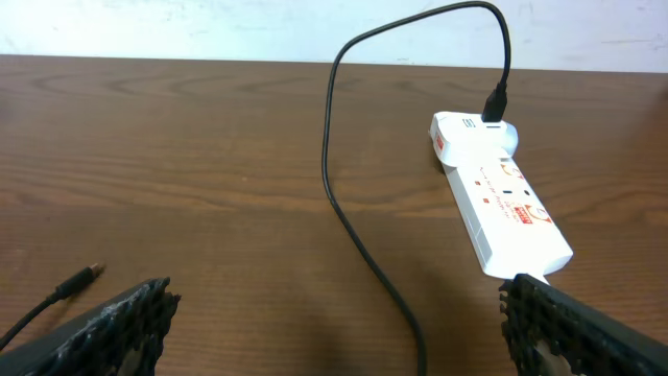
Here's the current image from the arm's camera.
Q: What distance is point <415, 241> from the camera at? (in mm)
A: 272 mm.
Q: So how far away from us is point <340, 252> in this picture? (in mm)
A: 264 mm.
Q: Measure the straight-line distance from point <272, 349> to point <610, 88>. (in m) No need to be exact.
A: 0.57 m.
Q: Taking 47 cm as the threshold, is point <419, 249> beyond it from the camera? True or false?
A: False.
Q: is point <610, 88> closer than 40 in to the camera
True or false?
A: True.
